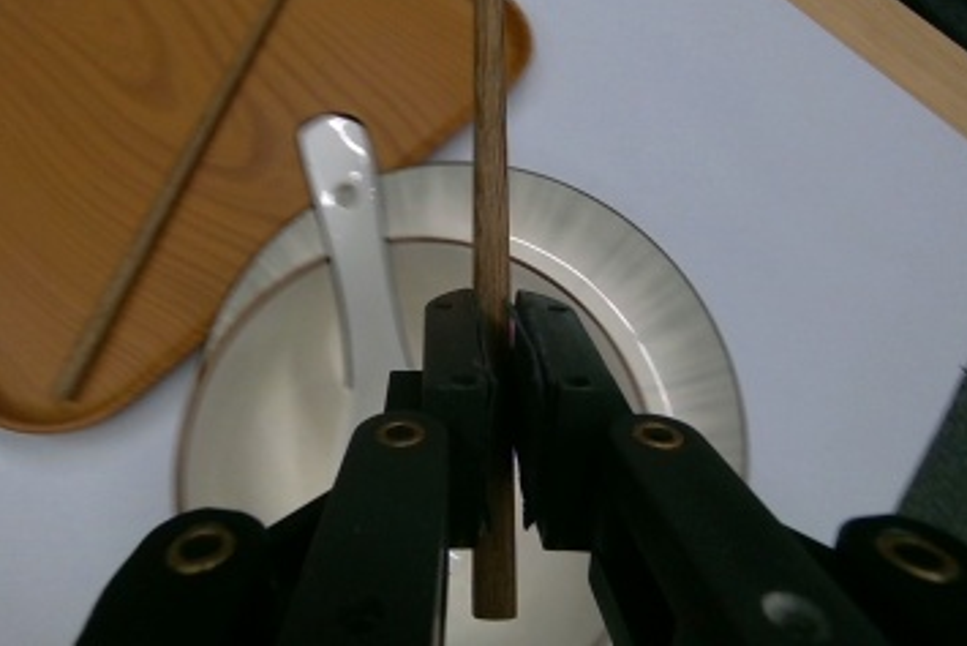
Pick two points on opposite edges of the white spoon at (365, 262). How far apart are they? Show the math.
True size ≈ 1.4 cm
Edges: (332, 269), (386, 258)
Apparent size = √((386 − 332)² + (269 − 258)²) = 55 px
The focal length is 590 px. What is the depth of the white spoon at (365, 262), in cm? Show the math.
Distance = focal length × true size ÷ apparent size = 590 × 1.4 ÷ 55 = 15.0 cm
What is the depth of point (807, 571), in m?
0.051
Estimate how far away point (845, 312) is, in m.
0.258
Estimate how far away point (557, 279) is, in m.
0.229
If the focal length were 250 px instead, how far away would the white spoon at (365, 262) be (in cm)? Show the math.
Distance = focal length × true size ÷ apparent size = 250 × 1.4 ÷ 55 = 6.4 cm
